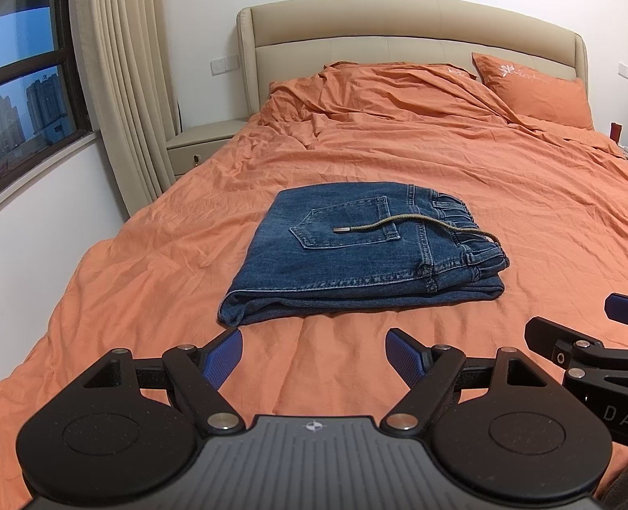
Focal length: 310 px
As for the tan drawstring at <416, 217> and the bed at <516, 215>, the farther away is the bed.
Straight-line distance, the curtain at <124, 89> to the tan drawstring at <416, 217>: 128 centimeters.
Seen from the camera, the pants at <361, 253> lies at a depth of 33 centimeters.
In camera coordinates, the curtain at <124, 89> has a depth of 95 centimeters.
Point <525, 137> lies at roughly 75 centimeters from the camera.
